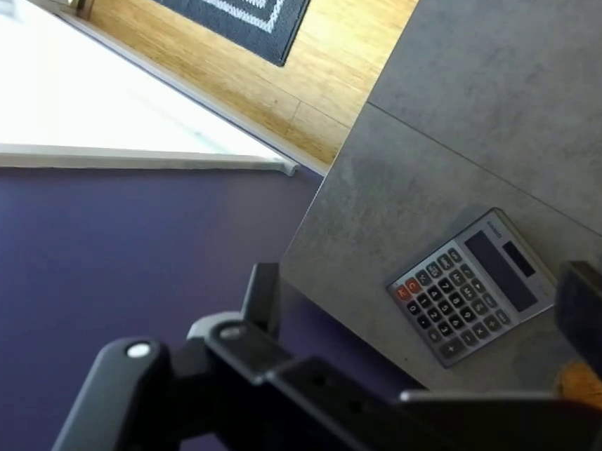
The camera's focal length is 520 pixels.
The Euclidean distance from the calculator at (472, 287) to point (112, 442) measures 18.1 inches.
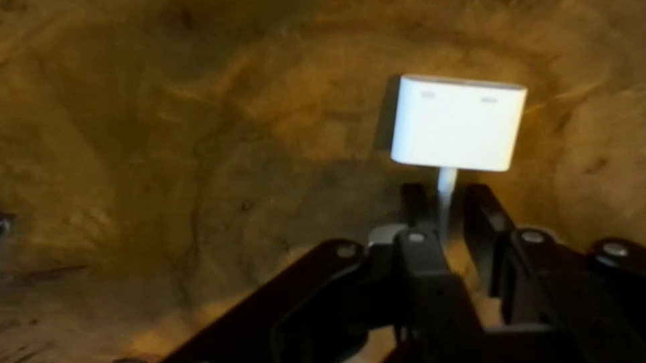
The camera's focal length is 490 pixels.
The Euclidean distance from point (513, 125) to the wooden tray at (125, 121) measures 4.5 inches.
